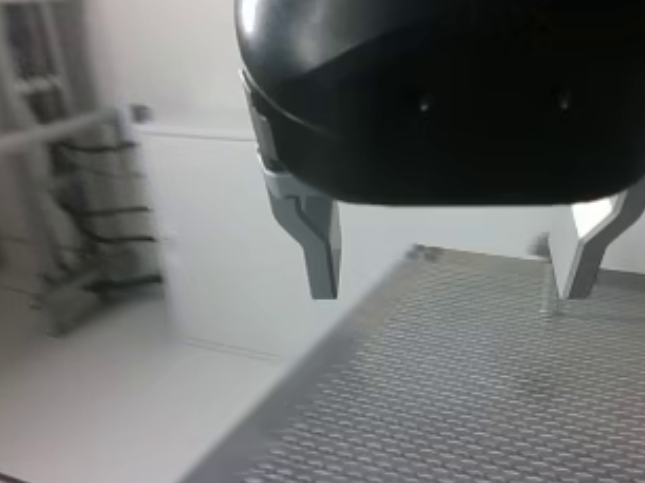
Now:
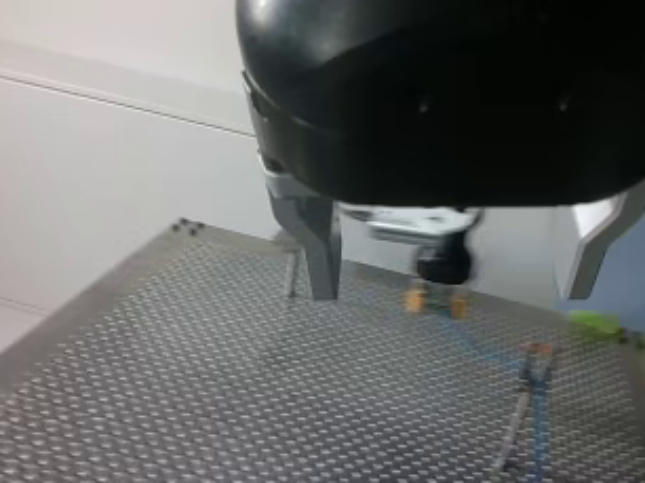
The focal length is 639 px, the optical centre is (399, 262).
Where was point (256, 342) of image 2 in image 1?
[525, 371]
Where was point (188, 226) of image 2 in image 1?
[424, 252]
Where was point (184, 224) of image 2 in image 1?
[420, 250]
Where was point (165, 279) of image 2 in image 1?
[410, 308]
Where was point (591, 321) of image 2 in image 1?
out of view
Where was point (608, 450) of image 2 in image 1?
out of view
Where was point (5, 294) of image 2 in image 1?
[247, 344]
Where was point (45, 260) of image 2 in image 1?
[279, 308]
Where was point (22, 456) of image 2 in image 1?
out of view
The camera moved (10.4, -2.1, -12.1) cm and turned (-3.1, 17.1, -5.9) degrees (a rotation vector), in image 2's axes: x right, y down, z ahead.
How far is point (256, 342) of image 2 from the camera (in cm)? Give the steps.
Match in image 1: (525, 371)
Lens distortion: small
With the camera's turn undone = (525, 371) rotated by (3.1, -17.1, 5.9) degrees = (323, 337)
Shift in x = 323 - 256 = 67 px
Pixels from centre = 323 - 399 = -76 px
Depth = (focal length · move right - pixels from centre · move ahead) / shift = (639 · 10.4 - (-76) · (-12.1)) / 67 = (6645.6 - 919.6) / 67 = 5726 / 67 = 85.5 cm
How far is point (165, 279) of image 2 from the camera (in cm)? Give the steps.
Match in image 1: (410, 308)
Lens distortion: small
With the camera's turn undone = (410, 308) rotated by (3.1, -17.1, 5.9) degrees = (212, 265)
Shift in x = 212 - 165 = 47 px
Pixels from centre = 212 - 399 = -187 px
Depth = (focal length · move right - pixels from centre · move ahead) / shift = (639 · 10.4 - (-187) · (-12.1)) / 47 = (6645.6 - 2262.7) / 47 = 4382.9 / 47 = 93.3 cm
